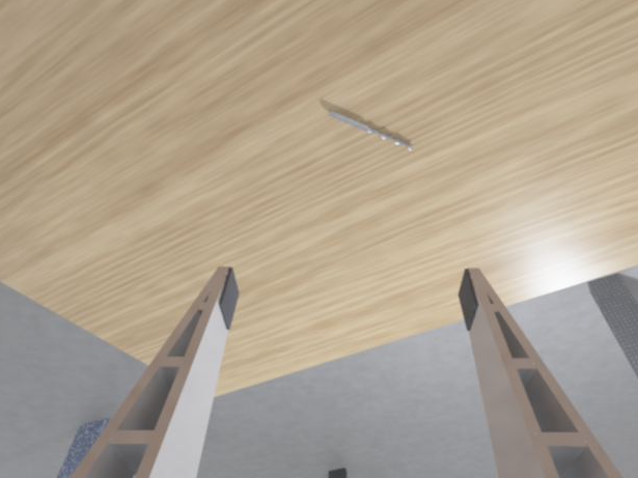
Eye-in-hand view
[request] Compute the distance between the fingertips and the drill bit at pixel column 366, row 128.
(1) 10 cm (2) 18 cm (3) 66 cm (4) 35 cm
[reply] (2) 18 cm
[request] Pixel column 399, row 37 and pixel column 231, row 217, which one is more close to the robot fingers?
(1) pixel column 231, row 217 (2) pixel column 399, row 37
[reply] (2) pixel column 399, row 37
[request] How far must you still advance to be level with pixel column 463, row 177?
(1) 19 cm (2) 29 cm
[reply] (1) 19 cm
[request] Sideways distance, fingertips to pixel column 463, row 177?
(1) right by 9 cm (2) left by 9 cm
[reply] (1) right by 9 cm
